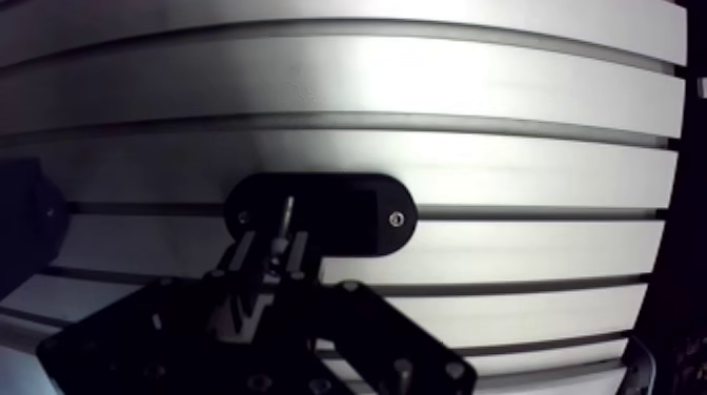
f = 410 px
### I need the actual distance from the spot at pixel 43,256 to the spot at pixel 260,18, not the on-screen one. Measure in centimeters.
21.2

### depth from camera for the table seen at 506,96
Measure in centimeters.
20.0

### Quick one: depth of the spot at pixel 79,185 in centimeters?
21.9

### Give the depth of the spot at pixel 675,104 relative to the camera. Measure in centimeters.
19.5

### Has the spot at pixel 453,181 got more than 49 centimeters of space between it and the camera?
nope

